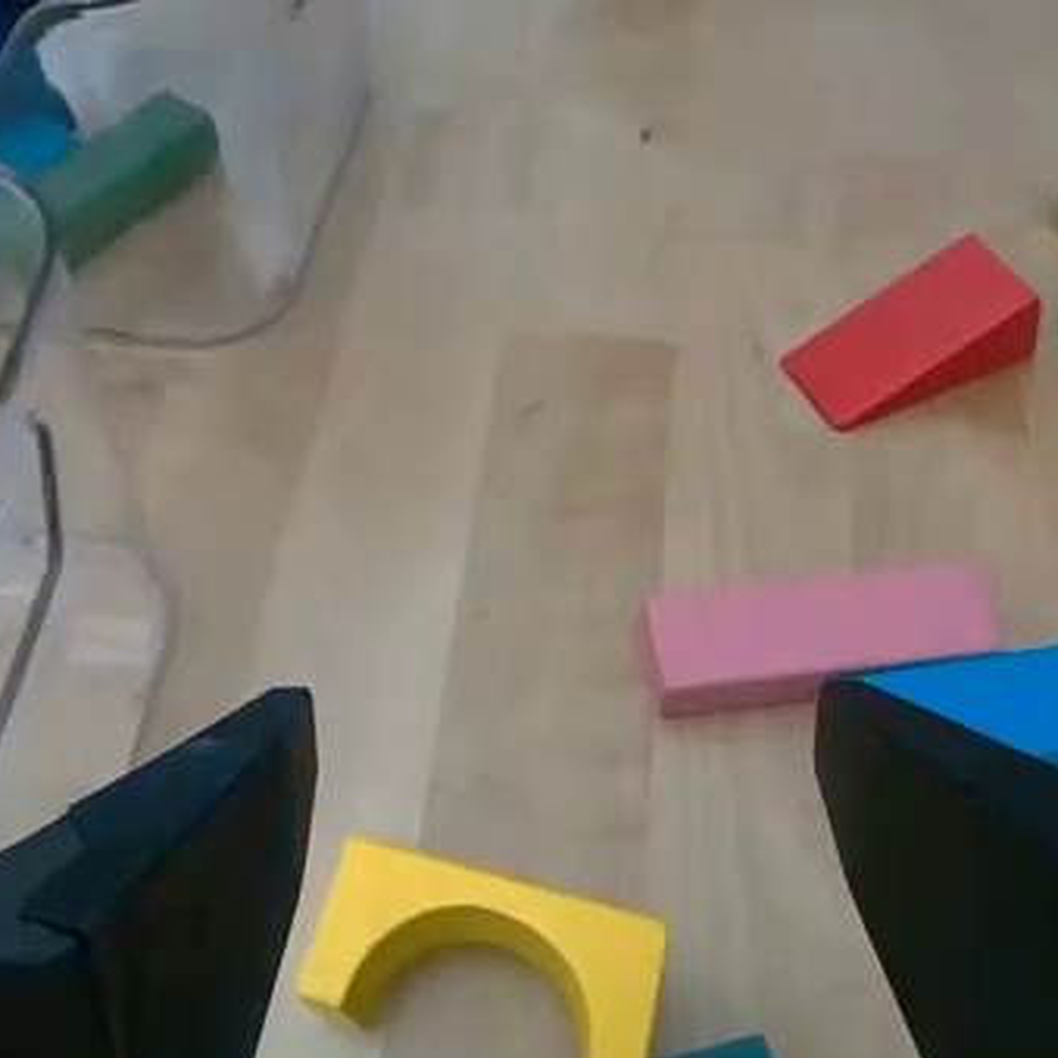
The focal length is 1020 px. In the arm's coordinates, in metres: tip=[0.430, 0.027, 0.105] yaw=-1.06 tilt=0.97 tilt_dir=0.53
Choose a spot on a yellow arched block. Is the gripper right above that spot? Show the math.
Yellow arched block: at (500, 887)
Going straight down, the gripper lands at: (546, 943)
Gap right in the image ≈ -0.008 m
Gap up in the image ≈ 0.009 m
Image right, in the arm's axes = (cos(yaw), sin(yaw)) = (cos(-1.06), sin(-1.06)) = (0.489, -0.872)
Image up, in the arm's axes = (-sin(yaw), cos(yaw)) = (0.872, 0.489)
Move = gap right × image right + gap up × image up = -0.008 × (0.489, -0.872) + 0.009 × (0.872, 0.489) = (0.004, 0.011) m
Goal = tip + move = (0.430, 0.027) + (0.004, 0.011) = (0.434, 0.038) m
Distance to move = √(0.004² + 0.011²) = 0.012 m
Lined up (within 0.02 m)? 0.012 < 0.02, so yes
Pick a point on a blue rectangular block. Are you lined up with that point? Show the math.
Blue rectangular block: at (1043, 694)
Going straight down, the gripper lands at: (546, 943)
Gap right in the image ≈ 0.105 m
Gap up in the image ≈ 0.051 m
Image right, in the arm's axes = (cos(yaw), sin(yaw)) = (cos(-1.06), sin(-1.06)) = (0.489, -0.872)
Image up, in the arm's axes = (-sin(yaw), cos(yaw)) = (0.872, 0.489)
Move = gap right × image right + gap up × image up = 0.105 × (0.489, -0.872) + 0.051 × (0.872, 0.489) = (0.096, -0.067) m
Goal = tip + move = (0.430, 0.027) + (0.096, -0.067) = (0.526, -0.040) m
Distance to move = √(0.096² + (-0.067)²) = 0.117 m
Lined up (within 0.02 m)? 0.117 ≥ 0.02, so no
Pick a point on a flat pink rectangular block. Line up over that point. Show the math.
Flat pink rectangular block: at (813, 635)
Going straight down, the gripper lands at: (546, 943)
Gap right in the image ≈ 0.060 m
Gap up in the image ≈ 0.067 m
Image right, in the arm's axes = (cos(yaw), sin(yaw)) = (cos(-1.06), sin(-1.06)) = (0.489, -0.872)
Image up, in the arm's axes = (-sin(yaw), cos(yaw)) = (0.872, 0.489)
Move = gap right × image right + gap up × image up = 0.060 × (0.489, -0.872) + 0.067 × (0.872, 0.489) = (0.088, -0.020) m
Goal = tip + move = (0.430, 0.027) + (0.088, -0.020) = (0.518, 0.007) m
Distance to move = √(0.088² + (-0.020)²) = 0.090 m
Lined up already (within 0.02 m)? 0.090 ≥ 0.02, so no
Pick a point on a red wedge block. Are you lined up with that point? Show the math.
Red wedge block: at (912, 329)
Going straight down, the gripper lands at: (546, 943)
Gap right in the image ≈ 0.102 m
Gap up in the image ≈ 0.155 m
Image right, in the arm's axes = (cos(yaw), sin(yaw)) = (cos(-1.06), sin(-1.06)) = (0.489, -0.872)
Image up, in the arm's axes = (-sin(yaw), cos(yaw)) = (0.872, 0.489)
Move = gap right × image right + gap up × image up = 0.102 × (0.489, -0.872) + 0.155 × (0.872, 0.489) = (0.185, -0.013) m
Goal = tip + move = (0.430, 0.027) + (0.185, -0.013) = (0.615, 0.014) m
Distance to move = √(0.185² + (-0.013)²) = 0.185 m
Lined up (within 0.02 m)? 0.185 ≥ 0.02, so no
